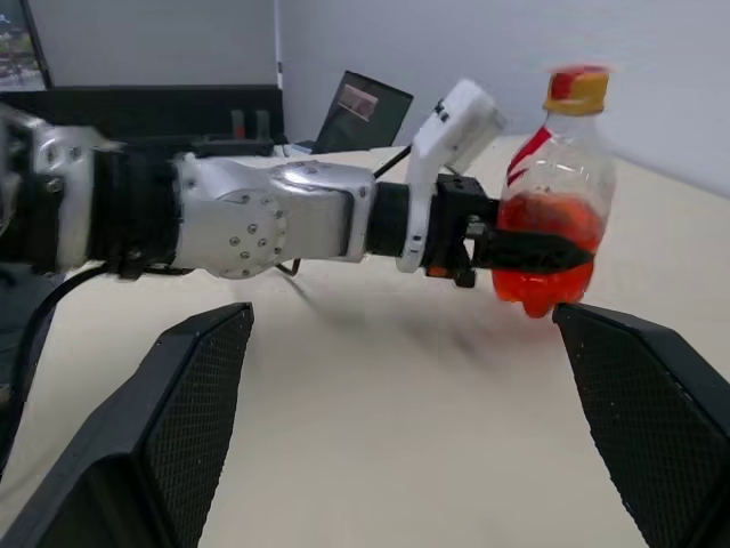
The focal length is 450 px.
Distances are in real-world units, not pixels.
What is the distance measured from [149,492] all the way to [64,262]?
198 millimetres

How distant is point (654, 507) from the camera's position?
69 mm

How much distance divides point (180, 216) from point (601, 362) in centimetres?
21.0

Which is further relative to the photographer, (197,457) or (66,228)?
(66,228)

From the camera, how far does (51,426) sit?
0.833 ft

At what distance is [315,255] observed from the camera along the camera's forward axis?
0.28 meters

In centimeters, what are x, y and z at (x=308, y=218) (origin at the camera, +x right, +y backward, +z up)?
(-2.9, -26.8, 3.2)

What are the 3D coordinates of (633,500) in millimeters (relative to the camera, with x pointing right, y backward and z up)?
(46, -74, -38)

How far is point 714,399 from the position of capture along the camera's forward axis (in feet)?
0.21

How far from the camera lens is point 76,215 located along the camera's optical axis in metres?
0.21

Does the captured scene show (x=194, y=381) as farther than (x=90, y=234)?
No

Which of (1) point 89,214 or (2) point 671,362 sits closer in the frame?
(2) point 671,362

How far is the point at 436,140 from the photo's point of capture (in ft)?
0.84

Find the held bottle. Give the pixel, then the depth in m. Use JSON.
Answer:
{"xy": [556, 218], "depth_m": 0.264}

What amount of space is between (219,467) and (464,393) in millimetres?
225

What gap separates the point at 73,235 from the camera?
212 mm

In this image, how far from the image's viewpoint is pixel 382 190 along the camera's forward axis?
0.28 m

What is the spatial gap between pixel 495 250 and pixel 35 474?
28.1cm
